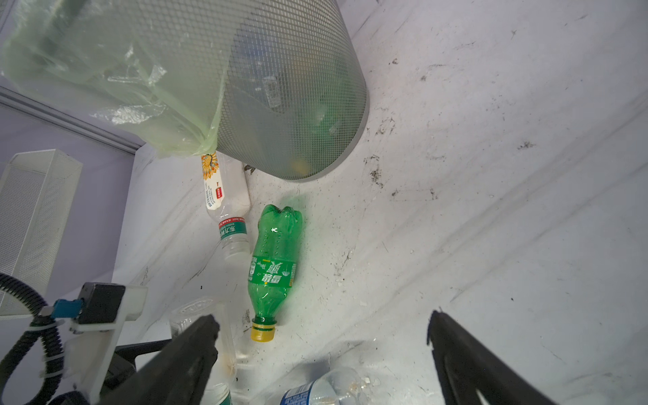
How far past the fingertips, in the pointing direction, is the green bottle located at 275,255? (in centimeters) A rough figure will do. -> 17 centimetres
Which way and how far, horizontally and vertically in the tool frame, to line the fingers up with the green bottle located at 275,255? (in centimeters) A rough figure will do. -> Left: 6 centimetres, down: 10 centimetres
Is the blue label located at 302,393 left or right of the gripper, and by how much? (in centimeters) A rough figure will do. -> Left: 2 centimetres
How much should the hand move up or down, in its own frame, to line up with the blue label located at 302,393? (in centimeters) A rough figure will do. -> Down: 19 centimetres
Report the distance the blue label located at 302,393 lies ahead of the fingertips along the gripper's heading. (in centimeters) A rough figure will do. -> 7 centimetres
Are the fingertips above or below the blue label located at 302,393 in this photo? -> Above
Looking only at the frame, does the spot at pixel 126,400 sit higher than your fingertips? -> No
